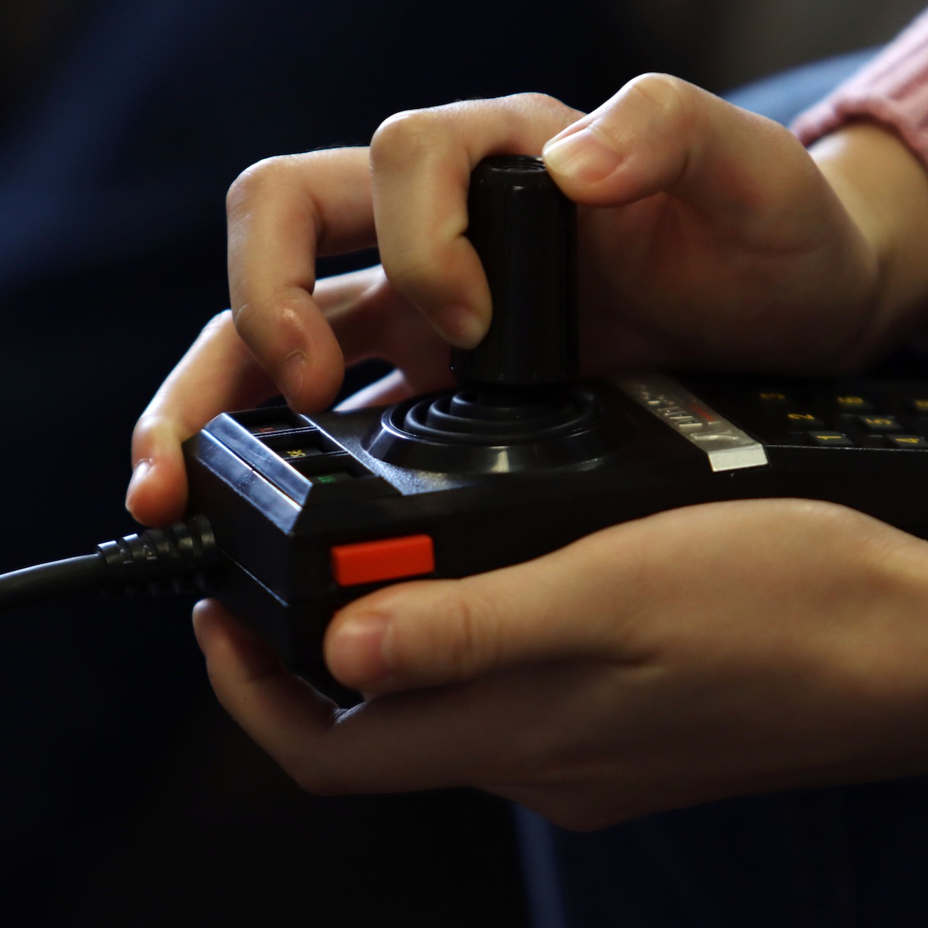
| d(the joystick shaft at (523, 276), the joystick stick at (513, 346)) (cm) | 1.3 |
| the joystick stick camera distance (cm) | 35.2 |
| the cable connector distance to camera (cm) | 33.9 |
